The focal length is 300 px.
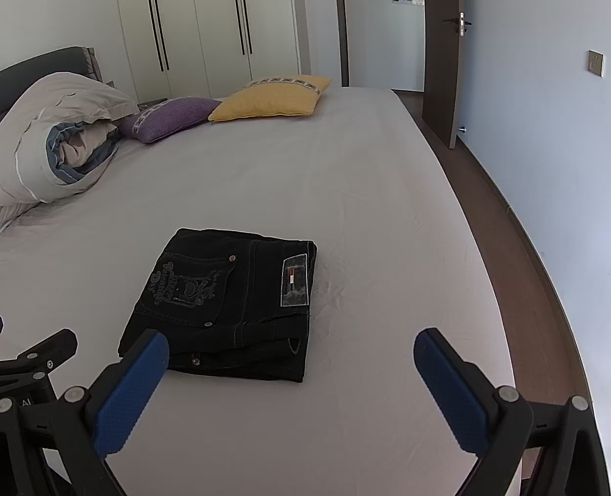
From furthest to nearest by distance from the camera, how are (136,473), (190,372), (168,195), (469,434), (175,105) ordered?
(175,105) > (168,195) > (190,372) > (136,473) > (469,434)

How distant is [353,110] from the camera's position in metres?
1.074

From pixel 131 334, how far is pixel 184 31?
264.2 cm

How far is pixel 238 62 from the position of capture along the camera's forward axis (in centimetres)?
209.3

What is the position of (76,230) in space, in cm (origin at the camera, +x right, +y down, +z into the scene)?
(-57.6, -4.1, 59.5)

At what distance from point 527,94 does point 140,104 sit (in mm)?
2974

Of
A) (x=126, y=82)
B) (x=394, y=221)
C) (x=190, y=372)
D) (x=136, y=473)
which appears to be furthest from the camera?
(x=126, y=82)

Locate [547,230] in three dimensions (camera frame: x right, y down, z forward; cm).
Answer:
(109.3, -7.0, 102.4)

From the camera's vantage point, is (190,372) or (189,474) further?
(190,372)

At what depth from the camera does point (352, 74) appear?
312.6 cm

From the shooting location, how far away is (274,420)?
0.908 feet

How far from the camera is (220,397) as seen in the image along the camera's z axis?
0.977 feet

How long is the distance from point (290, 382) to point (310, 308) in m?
0.107

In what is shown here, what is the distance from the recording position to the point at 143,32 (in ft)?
6.189

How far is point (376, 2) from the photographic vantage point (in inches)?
99.64

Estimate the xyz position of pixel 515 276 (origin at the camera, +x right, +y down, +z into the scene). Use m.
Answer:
(0.949, 0.133, 1.110)

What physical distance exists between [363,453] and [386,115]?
1.073 m

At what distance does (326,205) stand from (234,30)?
7.291 feet

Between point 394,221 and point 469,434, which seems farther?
point 394,221

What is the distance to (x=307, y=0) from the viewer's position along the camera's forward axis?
2.071 m

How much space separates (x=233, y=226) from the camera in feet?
1.784

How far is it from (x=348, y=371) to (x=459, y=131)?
2.382m

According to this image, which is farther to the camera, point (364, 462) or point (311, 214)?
point (311, 214)
